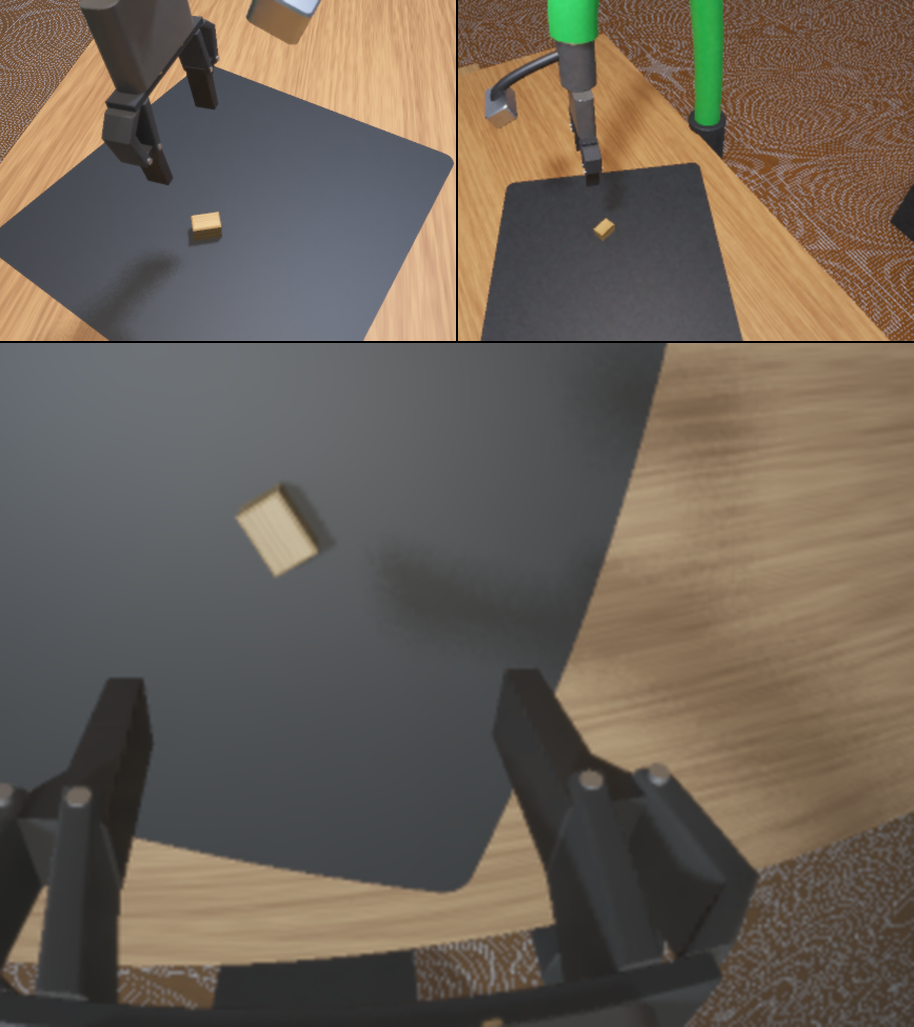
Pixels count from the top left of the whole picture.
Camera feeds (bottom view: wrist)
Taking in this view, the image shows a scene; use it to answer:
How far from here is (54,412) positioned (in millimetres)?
252

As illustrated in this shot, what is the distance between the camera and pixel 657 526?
330 millimetres

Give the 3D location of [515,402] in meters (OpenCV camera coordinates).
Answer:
(0.030, -0.122, 0.289)

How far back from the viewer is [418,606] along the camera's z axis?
0.328 metres

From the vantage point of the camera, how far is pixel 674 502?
0.325 m

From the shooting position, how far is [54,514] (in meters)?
0.275

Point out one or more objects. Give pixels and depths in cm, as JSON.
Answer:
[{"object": "block", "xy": [277, 529], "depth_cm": 27.7}]

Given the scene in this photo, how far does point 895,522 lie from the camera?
14.02 inches

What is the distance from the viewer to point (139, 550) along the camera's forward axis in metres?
0.291

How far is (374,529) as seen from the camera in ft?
1.004

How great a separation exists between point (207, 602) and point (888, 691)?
1.416ft

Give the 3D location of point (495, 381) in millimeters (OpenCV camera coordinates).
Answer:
(21, -130, 283)
